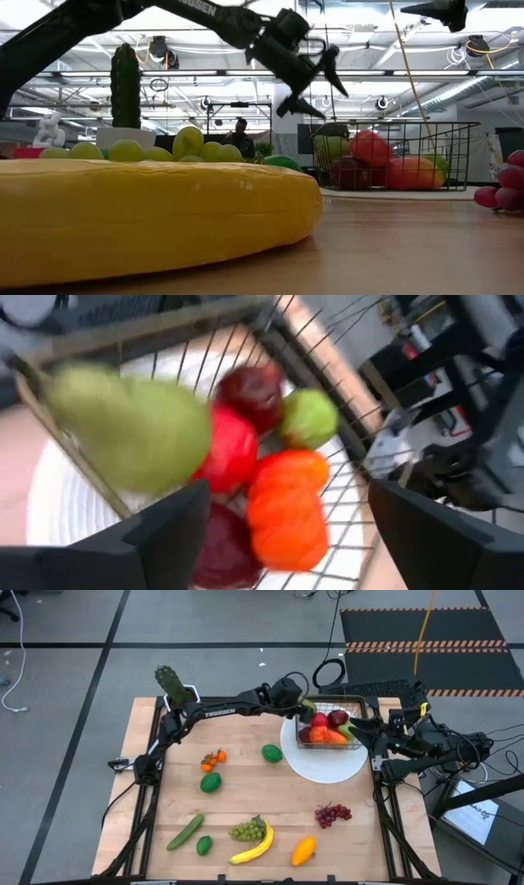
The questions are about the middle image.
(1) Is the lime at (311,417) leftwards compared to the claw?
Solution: no
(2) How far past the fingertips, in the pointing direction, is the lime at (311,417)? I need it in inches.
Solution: 7.2 in
